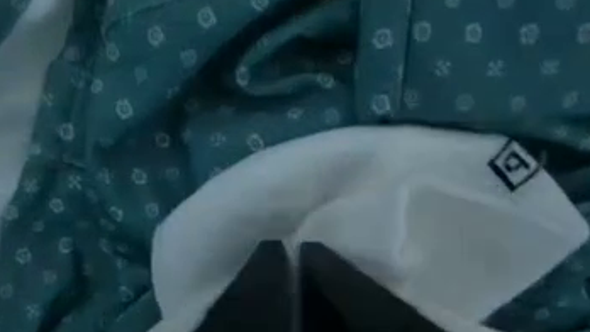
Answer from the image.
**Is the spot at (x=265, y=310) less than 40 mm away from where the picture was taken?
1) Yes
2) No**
2) No

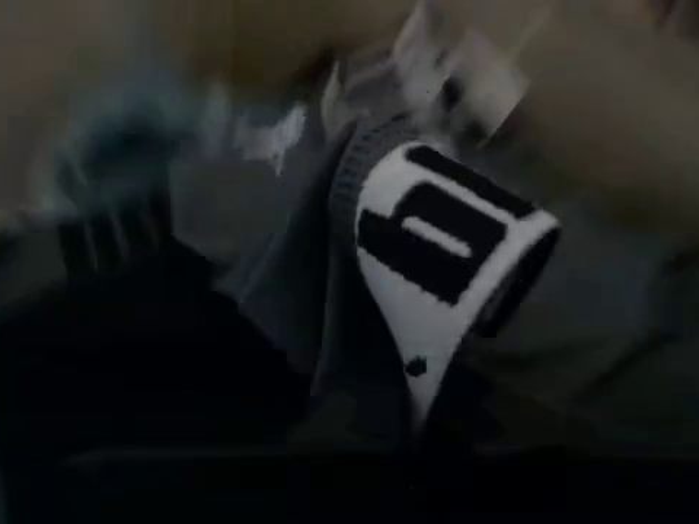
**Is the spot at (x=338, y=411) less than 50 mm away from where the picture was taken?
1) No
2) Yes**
1) No

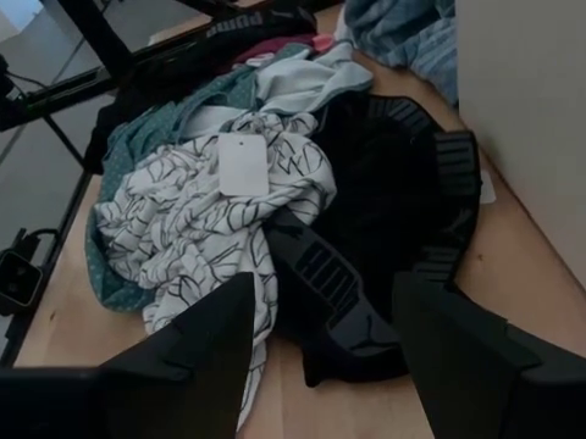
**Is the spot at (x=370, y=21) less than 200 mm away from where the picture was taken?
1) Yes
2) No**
2) No

